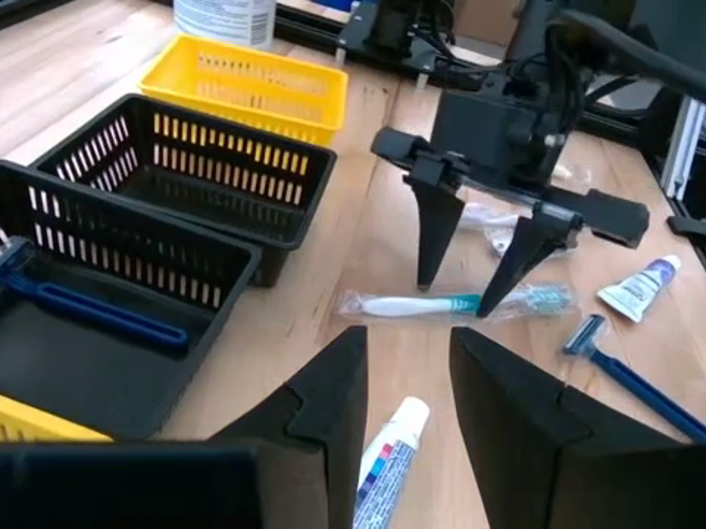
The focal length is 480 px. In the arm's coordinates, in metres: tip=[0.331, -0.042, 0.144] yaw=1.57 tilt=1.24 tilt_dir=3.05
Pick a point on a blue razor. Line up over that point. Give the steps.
Blue razor: at (0, 276)
Going straight down, the gripper lands: below the image
Error right in the image ≈ -0.183 m
Error up in the image ≈ 0.120 m
Image right, in the arm's axes = (cos(yaw), sin(yaw)) = (cos(1.57), sin(1.57)) = (0.001, 1.000)
Image up, in the arm's axes = (-sin(yaw), cos(yaw)) = (-1.000, 0.001)
Move = error right * image right + error up * image up = -0.183 * (0.001, 1.000) + 0.120 * (-1.000, 0.001) = (-0.120, -0.183) m
Goal = tip + move = (0.331, -0.042) + (-0.120, -0.183) = (0.211, -0.225) m
Distance to move = sqrt((-0.120)^2 + (-0.183)^2) = 0.219 m
Lined up already (within 0.02 m)? 0.219 >= 0.02, so no
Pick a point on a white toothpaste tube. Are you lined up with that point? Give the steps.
White toothpaste tube: at (627, 296)
Going straight down, the gripper lands: below the image
Error right in the image ≈ 0.233 m
Error up in the image ≈ 0.205 m
Image right, in the arm's axes = (cos(yaw), sin(yaw)) = (cos(1.57), sin(1.57)) = (0.001, 1.000)
Image up, in the arm's axes = (-sin(yaw), cos(yaw)) = (-1.000, 0.001)
Move = error right * image right + error up * image up = 0.233 * (0.001, 1.000) + 0.205 * (-1.000, 0.001) = (-0.205, 0.233) m
Goal = tip + move = (0.331, -0.042) + (-0.205, 0.233) = (0.126, 0.191) m
Distance to move = sqrt((-0.205)^2 + 0.233^2) = 0.310 m
Lined up (within 0.02 m)? 0.310 >= 0.02, so no
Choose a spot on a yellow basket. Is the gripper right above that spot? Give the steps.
Yellow basket: at (271, 93)
Going straight down, the gripper lands: below the image
Error right in the image ≈ -0.082 m
Error up in the image ≈ 0.376 m
Image right, in the arm's axes = (cos(yaw), sin(yaw)) = (cos(1.57), sin(1.57)) = (0.001, 1.000)
Image up, in the arm's axes = (-sin(yaw), cos(yaw)) = (-1.000, 0.001)
Move = error right * image right + error up * image up = -0.082 * (0.001, 1.000) + 0.376 * (-1.000, 0.001) = (-0.376, -0.082) m
Goal = tip + move = (0.331, -0.042) + (-0.376, -0.082) = (-0.045, -0.124) m
Distance to move = sqrt((-0.376)^2 + (-0.082)^2) = 0.385 m
Lined up (within 0.02 m)? 0.385 >= 0.02, so no
